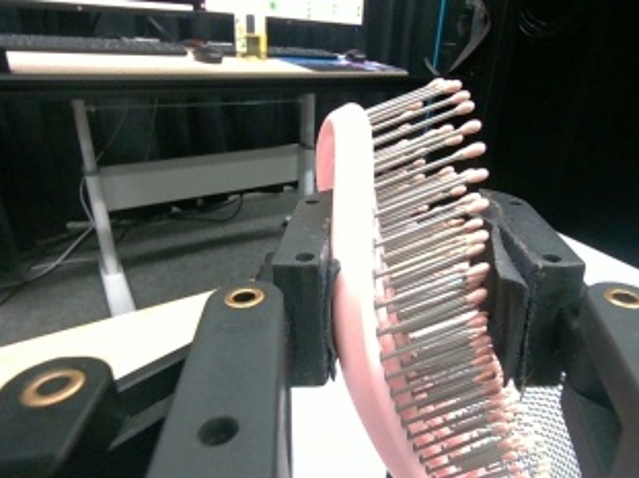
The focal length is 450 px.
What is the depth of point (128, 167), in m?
1.449
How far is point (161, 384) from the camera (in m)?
0.073
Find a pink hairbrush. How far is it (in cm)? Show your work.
Location: (457, 440)
Endpoints: (334, 315), (479, 285)
Apparent span = √((479 - 334)² + (315 - 285)²) = 148 px
True span ≈ 3.1 cm
Distance = focal length × true span / apparent span = 450 × 3.1 / 148 = 9.4 cm
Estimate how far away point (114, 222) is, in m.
1.780
